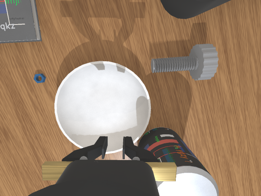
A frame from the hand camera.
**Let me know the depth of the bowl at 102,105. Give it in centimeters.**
I'd estimate 24.2 cm.

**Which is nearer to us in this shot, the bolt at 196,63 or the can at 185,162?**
the can

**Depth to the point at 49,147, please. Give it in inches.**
About 10.1 in from the camera.

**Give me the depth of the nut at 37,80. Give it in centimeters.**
Approximately 23.0 cm.

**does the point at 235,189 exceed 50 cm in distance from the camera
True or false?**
false

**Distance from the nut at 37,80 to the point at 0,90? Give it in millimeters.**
Close to 60 mm.

